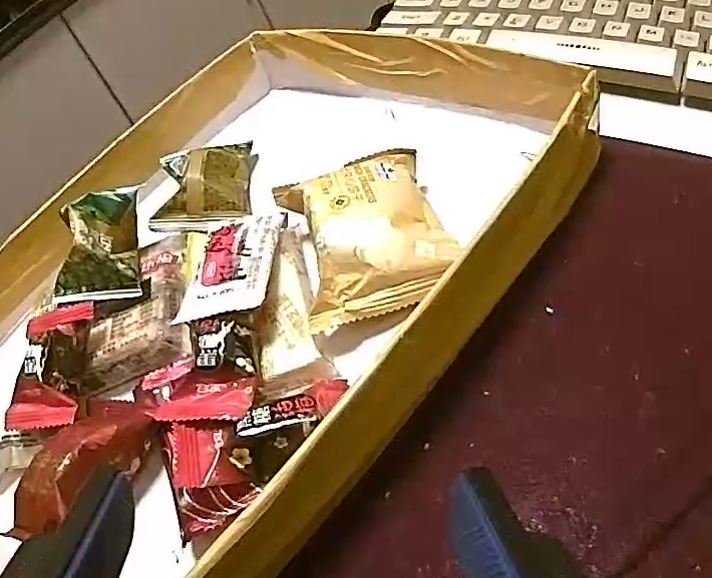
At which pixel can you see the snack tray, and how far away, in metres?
[399, 362], 0.181 metres

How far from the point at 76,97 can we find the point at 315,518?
0.954 metres

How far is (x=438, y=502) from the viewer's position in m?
0.185

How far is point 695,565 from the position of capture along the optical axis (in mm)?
145

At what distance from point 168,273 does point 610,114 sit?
22.3cm

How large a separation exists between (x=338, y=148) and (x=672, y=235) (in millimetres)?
177

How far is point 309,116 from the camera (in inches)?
13.98

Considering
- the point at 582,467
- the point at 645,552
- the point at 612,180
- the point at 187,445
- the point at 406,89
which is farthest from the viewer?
the point at 406,89

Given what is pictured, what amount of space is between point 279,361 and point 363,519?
2.66 inches

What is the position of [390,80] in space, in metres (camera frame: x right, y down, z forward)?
(0.021, -0.115, 0.329)

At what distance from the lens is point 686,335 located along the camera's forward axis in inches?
7.65

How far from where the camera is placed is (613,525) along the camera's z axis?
162 millimetres

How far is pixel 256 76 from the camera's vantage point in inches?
14.96

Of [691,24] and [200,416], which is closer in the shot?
[200,416]

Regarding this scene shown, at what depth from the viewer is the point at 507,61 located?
27.2 cm

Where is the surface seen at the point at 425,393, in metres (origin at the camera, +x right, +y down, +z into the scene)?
(0.023, 0.034, 0.203)

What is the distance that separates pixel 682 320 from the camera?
19.9 cm

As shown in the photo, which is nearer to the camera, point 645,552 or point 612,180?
point 645,552
